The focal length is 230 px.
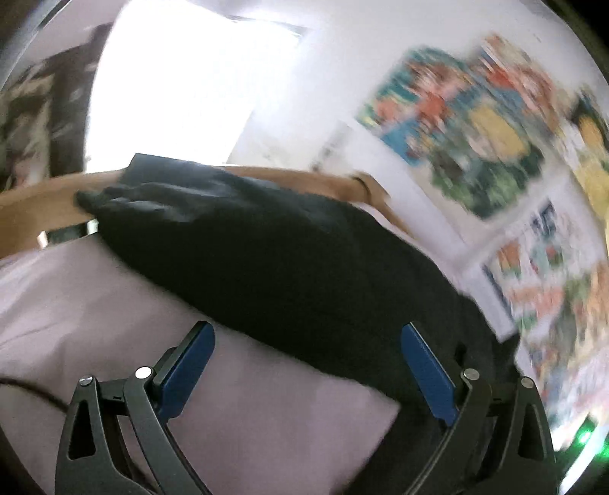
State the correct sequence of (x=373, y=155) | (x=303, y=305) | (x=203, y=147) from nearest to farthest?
1. (x=303, y=305)
2. (x=373, y=155)
3. (x=203, y=147)

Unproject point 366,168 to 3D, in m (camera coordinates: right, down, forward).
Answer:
(0.183, -0.263, 0.652)

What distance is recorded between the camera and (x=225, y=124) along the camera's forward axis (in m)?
1.03

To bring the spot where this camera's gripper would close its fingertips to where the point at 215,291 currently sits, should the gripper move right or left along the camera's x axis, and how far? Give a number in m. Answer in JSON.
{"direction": "left", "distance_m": 0.052}

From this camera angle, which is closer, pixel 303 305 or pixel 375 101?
pixel 303 305

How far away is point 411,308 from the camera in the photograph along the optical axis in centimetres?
21.2

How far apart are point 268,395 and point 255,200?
0.426 feet

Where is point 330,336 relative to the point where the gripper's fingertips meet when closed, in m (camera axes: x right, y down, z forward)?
(0.017, 0.019, 0.020)

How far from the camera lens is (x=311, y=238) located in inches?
6.43

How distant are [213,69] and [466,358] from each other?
132.7 cm

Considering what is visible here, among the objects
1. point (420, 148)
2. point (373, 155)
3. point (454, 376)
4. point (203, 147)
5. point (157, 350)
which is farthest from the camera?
point (203, 147)

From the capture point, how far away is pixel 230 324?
0.429 ft

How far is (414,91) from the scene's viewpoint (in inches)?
19.30

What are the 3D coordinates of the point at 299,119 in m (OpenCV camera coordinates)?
(-0.023, -0.517, 0.774)

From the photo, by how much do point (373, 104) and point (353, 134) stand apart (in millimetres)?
122

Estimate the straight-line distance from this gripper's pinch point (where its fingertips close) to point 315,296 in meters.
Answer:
0.02

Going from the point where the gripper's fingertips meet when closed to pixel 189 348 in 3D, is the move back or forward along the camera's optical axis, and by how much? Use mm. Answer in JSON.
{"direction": "back", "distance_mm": 48}

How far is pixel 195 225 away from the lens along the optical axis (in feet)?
0.42

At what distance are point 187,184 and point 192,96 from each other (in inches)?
42.98

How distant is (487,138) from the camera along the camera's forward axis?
0.40m

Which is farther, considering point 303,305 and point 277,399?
point 303,305

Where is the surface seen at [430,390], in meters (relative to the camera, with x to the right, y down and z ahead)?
(0.050, 0.054, 0.073)

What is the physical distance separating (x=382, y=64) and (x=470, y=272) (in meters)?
0.68

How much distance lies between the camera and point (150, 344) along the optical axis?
0.305ft

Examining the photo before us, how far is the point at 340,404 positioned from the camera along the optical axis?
135 mm

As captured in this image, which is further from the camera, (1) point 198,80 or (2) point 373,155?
(1) point 198,80

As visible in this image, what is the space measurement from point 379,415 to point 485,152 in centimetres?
62.1
